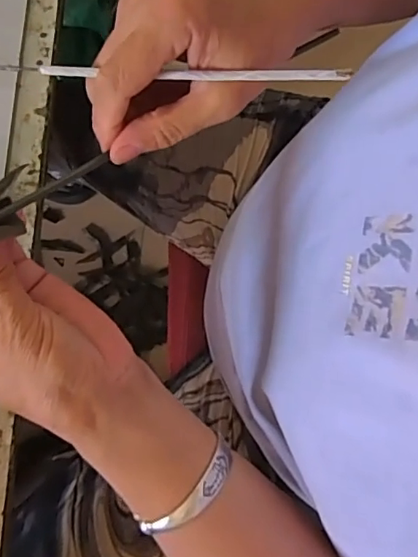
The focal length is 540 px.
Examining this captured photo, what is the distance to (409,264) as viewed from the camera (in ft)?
0.815

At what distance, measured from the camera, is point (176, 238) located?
0.585 meters

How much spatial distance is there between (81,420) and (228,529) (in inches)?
4.21

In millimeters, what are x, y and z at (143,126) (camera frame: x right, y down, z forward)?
(-32, -74, 246)

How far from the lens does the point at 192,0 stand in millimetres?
211

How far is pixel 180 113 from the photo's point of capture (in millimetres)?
245

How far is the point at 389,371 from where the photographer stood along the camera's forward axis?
24.1 cm

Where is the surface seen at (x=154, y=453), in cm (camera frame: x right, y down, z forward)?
(-3.2, 8.6, 30.3)

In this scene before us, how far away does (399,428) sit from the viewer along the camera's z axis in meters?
0.238

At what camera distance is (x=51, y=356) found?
0.260 metres

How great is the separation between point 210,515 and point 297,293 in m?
0.127

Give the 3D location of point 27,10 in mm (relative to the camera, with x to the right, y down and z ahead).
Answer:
(-147, -216, 383)

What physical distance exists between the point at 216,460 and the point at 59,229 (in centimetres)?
81.4

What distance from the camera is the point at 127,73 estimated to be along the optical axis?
22.1 centimetres

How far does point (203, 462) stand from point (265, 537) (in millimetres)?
55

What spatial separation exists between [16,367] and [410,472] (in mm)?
171

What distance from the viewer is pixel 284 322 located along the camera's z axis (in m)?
0.320
